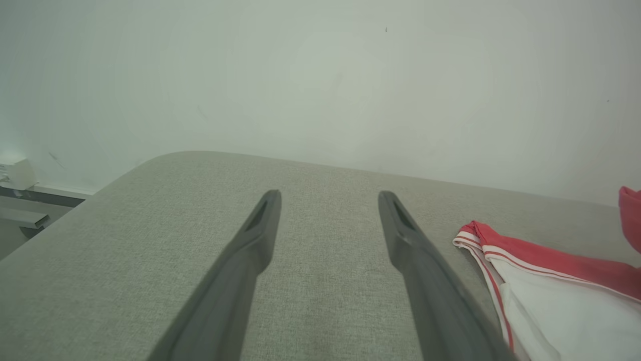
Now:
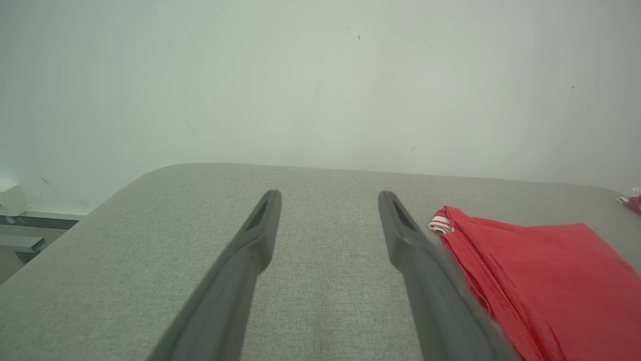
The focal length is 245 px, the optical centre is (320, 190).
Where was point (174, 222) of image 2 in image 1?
[176, 215]
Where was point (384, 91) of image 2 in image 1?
[408, 89]
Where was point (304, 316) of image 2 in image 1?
[313, 337]
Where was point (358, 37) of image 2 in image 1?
[386, 29]
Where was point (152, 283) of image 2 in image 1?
[148, 283]
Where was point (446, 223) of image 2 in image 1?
[475, 241]
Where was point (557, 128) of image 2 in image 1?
[588, 142]
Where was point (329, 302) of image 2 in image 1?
[341, 323]
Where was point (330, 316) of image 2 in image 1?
[342, 339]
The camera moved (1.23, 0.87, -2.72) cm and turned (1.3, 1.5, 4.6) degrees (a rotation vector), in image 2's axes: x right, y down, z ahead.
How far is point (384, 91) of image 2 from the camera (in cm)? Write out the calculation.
Same point in image 1: (408, 89)
Lens distortion: small
With the camera's turn undone = (408, 89) rotated by (-1.3, -1.5, -4.6) degrees = (392, 90)
Shift in x = 392 - 384 = 8 px, too small to triangulate
Depth ≈ 58.7 cm
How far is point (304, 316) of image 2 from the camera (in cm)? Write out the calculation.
Same point in image 1: (313, 337)
Lens distortion: small
With the camera's turn undone = (313, 337) rotated by (-1.3, -1.5, -4.6) degrees = (319, 345)
Shift in y = 345 - 316 = 29 px
Pixels from centre = 345 - 190 = 155 px
Depth = (focal length * move down - pixels from centre * move ahead) / shift = (245 * 0.87 - 155 * (-2.72)) / 29 = (213.15 - (-421.6)) / 29 = 634.75 / 29 = 21.9 cm
